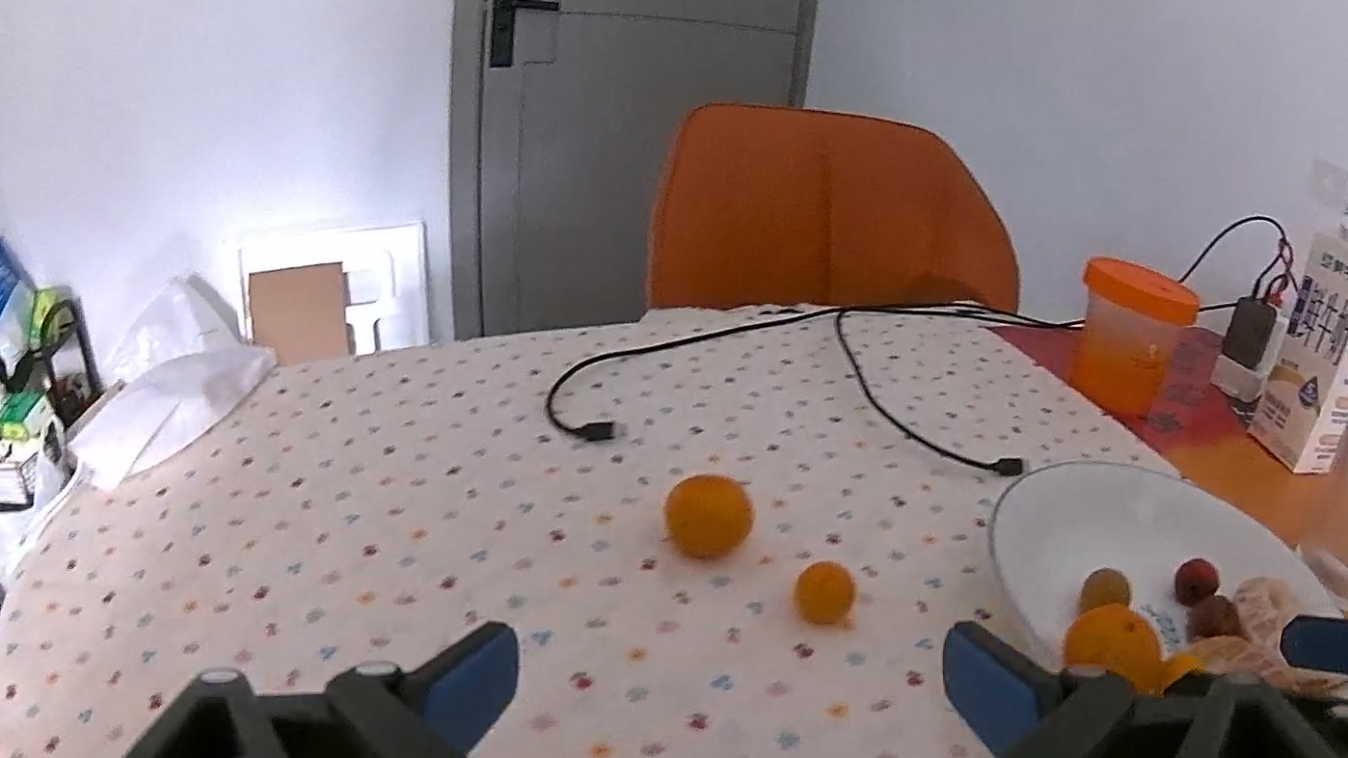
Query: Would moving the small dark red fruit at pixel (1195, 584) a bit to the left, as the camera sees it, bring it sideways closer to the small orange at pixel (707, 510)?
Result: Yes
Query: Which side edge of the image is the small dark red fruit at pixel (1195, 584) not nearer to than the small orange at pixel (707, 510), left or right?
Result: Left
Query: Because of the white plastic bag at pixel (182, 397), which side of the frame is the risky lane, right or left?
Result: Left
